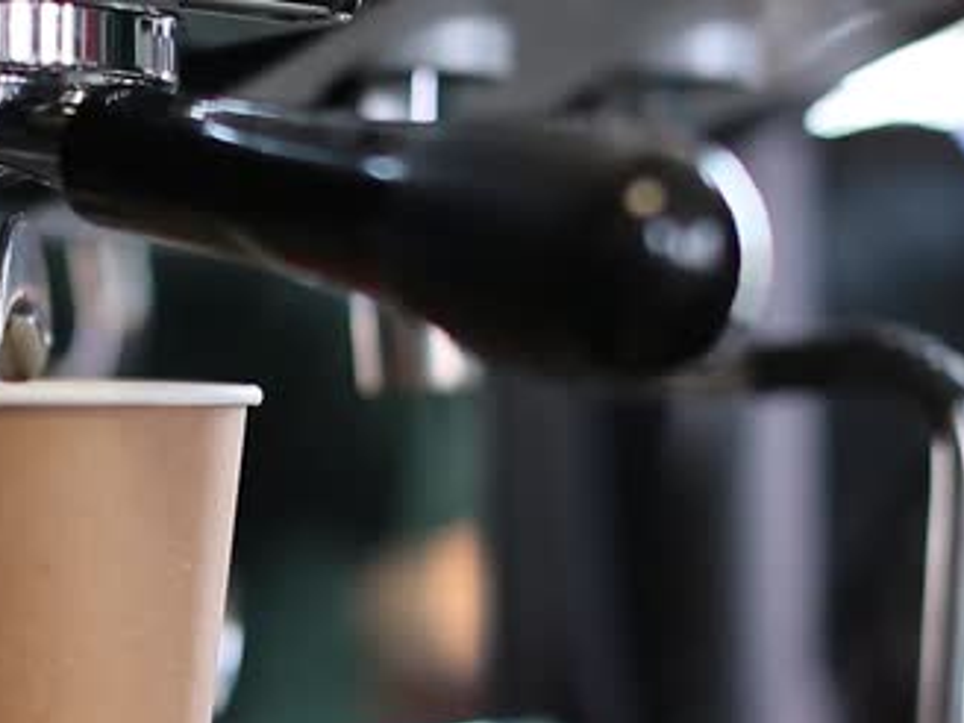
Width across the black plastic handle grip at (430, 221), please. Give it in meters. 0.028 m
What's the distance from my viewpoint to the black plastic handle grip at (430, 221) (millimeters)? 505 mm
